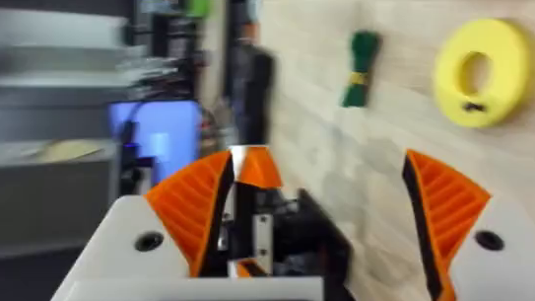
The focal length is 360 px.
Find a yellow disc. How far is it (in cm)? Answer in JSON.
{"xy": [489, 37], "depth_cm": 28.6}
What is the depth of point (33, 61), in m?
4.020
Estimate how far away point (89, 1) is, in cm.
401.6
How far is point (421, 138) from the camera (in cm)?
38.7
